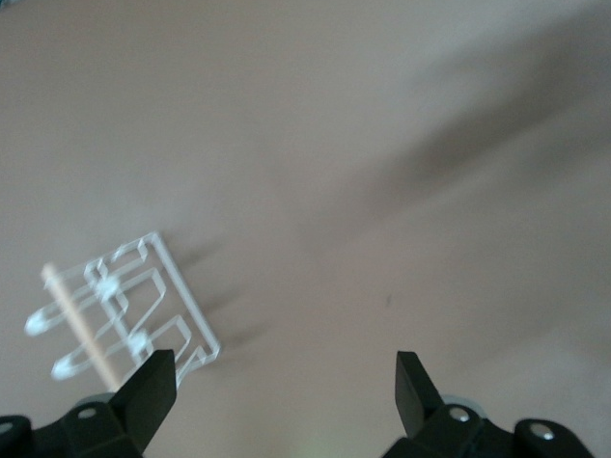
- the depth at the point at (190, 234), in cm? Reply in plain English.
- About 61.2 centimeters from the camera.
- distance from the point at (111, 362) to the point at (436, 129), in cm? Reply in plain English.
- Close to 67.0 centimeters.
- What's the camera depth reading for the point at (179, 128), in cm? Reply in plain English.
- It's 59.0 centimeters away.
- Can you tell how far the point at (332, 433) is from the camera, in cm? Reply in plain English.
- About 65.8 centimeters from the camera.
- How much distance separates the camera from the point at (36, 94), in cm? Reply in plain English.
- It's about 58.5 centimeters away.
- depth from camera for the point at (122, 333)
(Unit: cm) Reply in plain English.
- Maybe 63.4 centimeters.
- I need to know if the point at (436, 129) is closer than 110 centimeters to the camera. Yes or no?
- Yes
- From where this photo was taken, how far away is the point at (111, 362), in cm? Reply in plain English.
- Roughly 64.5 centimeters.
